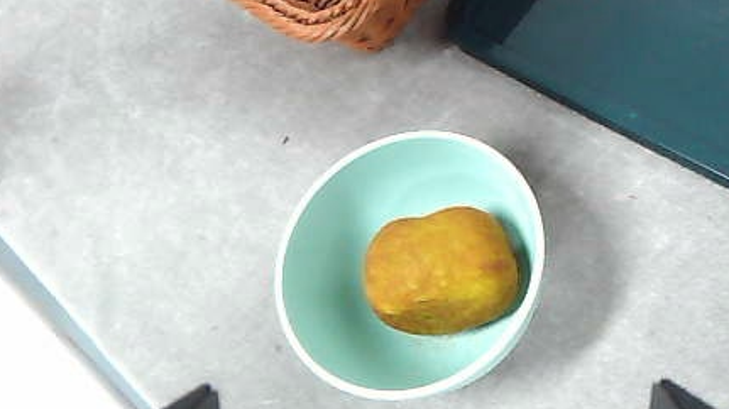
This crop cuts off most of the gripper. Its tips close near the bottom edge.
How far to go forward till I'm level with the dark tray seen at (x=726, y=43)? Measure in cm. Just the number.
Answer:
27.1
How far to go forward till I'm level with the yellow-orange fruit? Measure in cm. Just the number.
Answer:
18.8
How far to go forward till I'm level with the bowl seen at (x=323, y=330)? Measure in cm. Just the number.
Answer:
18.5
Which way should the end effector shift to line up with the bowl, left or right?
Answer:
left
